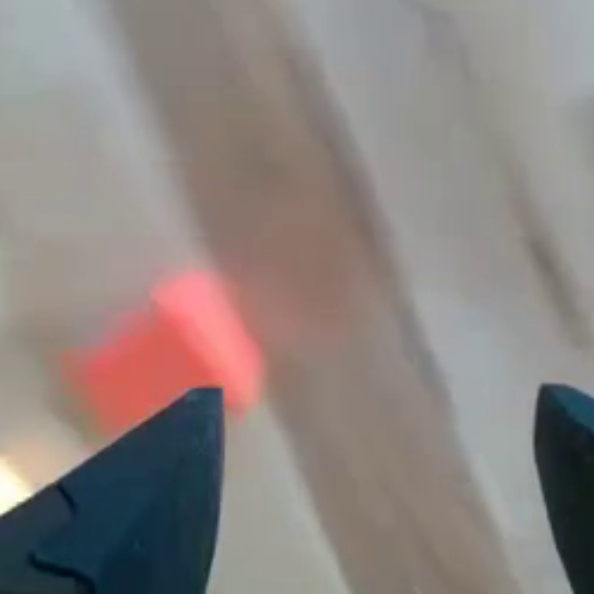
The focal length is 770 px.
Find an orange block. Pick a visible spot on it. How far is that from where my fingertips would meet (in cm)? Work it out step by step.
Where the fingertips would meet: pixel (390, 417), depth ~ 10.9 cm
Orange block: pixel (183, 346), depth ~ 20.2 cm
Ahead = object depth - fingertip depth = 20.2 - 10.9 = 9.3 cm
Right of the fingertips ~ -4.5 cm
Down from the fingertips ~ -0.3 cm
Straight-line distance = sqrt(ahead**2 + right**2 + down**2) = sqrt(9.3**2 + (-4.5)**2 + (-0.3)**2) = 10.3 cm
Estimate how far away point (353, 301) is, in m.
0.198
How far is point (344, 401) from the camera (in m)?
0.203
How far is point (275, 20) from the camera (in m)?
0.185
